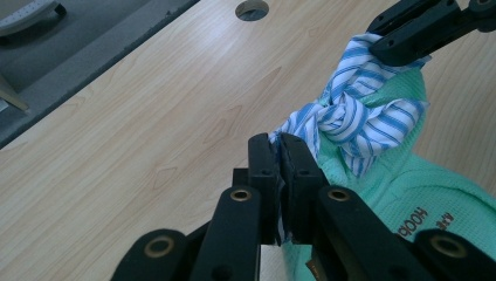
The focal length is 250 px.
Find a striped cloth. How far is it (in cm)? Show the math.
Pixel: (367, 131)
Endpoints: (329, 81), (400, 142)
Size in the image = √((400 - 329)² + (142 - 81)²) = 94 px
Physical size ≈ 4.8 cm
Distance = focal length · physical size / size in the image = 250 · 4.8 / 94 = 12.8 cm
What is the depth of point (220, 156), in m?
0.265
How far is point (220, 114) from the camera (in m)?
0.289
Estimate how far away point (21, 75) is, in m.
1.155
